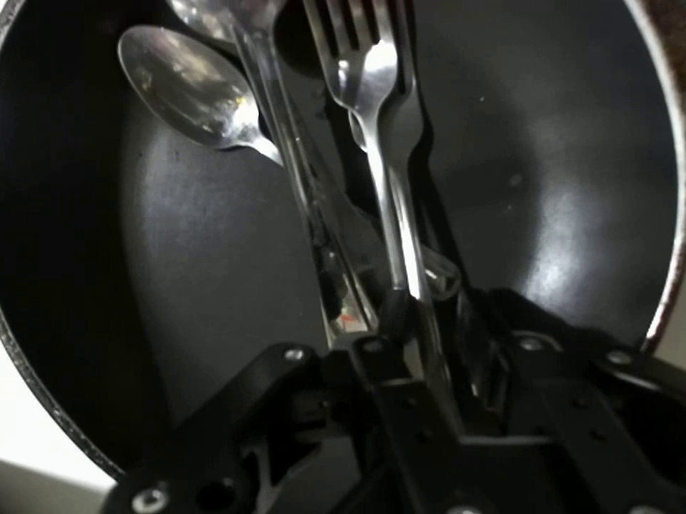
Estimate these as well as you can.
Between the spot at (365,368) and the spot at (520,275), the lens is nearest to the spot at (365,368).
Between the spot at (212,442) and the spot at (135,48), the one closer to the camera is the spot at (212,442).
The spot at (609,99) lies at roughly 16 cm from the camera.
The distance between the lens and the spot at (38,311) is 16 cm.
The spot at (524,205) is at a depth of 18 cm.
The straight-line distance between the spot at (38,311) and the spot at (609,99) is 19 cm.
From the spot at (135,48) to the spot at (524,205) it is 14 cm.
